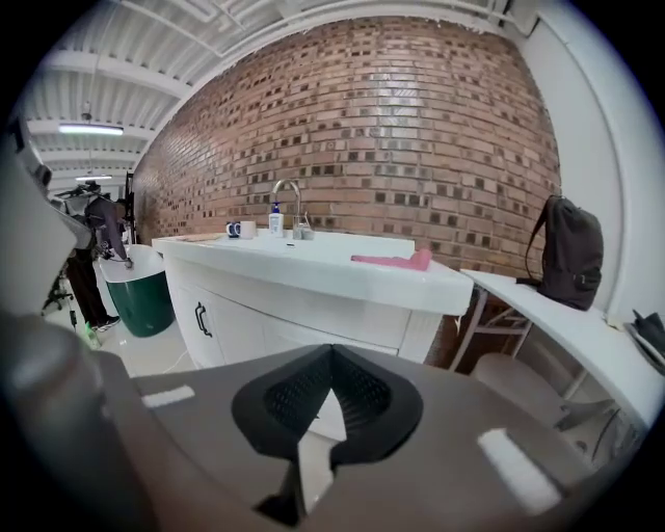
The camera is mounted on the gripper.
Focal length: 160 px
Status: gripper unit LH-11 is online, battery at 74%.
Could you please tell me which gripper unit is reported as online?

The gripper unit reported as online is LH-11.

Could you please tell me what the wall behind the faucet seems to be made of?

It seems to be made of brick.

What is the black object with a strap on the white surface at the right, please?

It is a backpack.

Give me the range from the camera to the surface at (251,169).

0.80 meters.

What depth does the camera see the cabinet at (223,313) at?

0.39 meters.

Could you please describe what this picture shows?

A wide-angle view from a gripper shows a white sink cabinet with a faucet, a pump bottle and a pink cloth against a brick wall, with a black backpack on a white table to the right and a person leaning over a green tub to the left.

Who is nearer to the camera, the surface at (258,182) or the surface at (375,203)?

The surface at (375,203).

